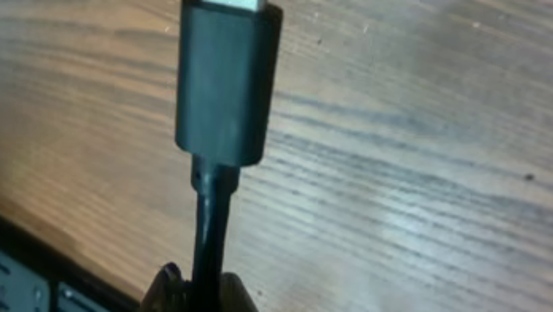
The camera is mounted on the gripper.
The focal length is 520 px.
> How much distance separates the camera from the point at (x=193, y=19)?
7.0 centimeters
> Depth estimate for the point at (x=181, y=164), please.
29.3 centimeters
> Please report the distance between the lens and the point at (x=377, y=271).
27.5 centimeters
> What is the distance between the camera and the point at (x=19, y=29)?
29.6 centimeters
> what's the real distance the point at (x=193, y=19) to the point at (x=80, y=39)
23.9 centimeters
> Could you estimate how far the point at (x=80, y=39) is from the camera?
28.2 centimeters
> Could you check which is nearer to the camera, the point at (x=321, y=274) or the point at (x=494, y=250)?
the point at (x=494, y=250)
